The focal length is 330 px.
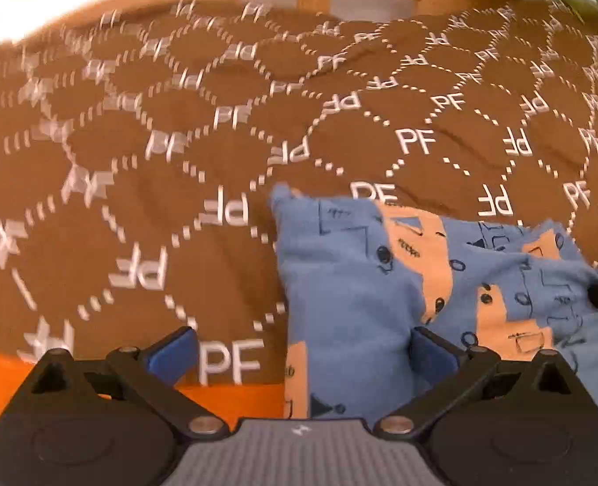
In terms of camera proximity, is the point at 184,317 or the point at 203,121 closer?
the point at 184,317

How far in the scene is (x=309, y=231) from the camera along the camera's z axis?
15.6 centimetres

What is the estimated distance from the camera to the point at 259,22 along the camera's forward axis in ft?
1.12

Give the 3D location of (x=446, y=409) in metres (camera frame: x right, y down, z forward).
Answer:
(0.033, 0.037, 0.060)

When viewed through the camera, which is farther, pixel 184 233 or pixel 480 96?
pixel 480 96

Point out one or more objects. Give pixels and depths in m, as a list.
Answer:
- pants (409,279): 0.136 m
- brown bedcover (131,156): 0.209 m

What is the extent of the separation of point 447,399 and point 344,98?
0.26 metres

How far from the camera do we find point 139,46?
11.31 inches

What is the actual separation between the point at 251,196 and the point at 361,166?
8.0 cm

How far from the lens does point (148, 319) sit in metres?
0.15

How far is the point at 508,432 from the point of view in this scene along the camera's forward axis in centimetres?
4.6

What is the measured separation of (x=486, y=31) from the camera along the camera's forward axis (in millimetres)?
324

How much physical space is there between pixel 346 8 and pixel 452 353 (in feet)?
1.56

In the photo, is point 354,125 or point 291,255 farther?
point 354,125

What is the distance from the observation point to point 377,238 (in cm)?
14.9

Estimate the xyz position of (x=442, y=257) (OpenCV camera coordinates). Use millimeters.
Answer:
(72, 7, 152)

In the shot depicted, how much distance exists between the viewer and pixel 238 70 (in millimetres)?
300

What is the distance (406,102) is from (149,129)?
219 millimetres
